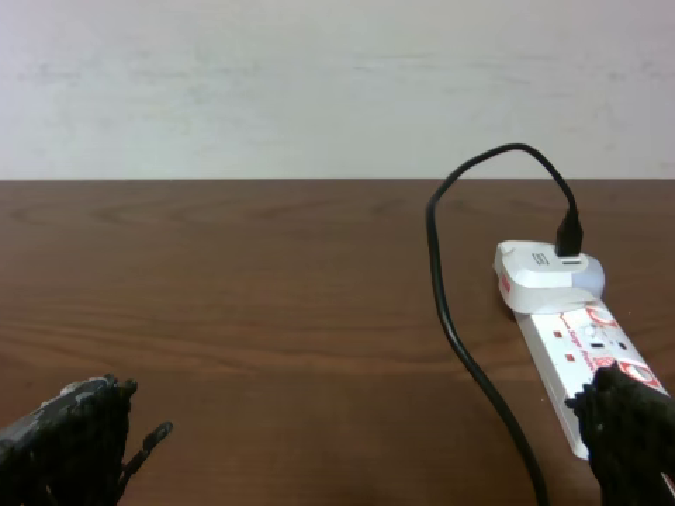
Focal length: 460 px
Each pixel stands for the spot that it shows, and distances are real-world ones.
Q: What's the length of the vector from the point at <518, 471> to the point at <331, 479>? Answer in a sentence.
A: The estimated distance from the point at <331, 479> to the point at <518, 471> is 10.6 cm.
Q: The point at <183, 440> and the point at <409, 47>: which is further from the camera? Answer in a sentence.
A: In this photo, of the point at <183, 440> and the point at <409, 47>, the more distant one is the point at <409, 47>.
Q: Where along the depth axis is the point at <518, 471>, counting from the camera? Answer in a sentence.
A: Seen from the camera, the point at <518, 471> lies at a depth of 25.5 cm.
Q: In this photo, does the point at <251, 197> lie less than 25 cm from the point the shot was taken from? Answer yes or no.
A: no
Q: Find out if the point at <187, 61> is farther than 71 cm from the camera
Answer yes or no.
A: no
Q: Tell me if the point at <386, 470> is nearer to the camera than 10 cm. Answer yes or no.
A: no
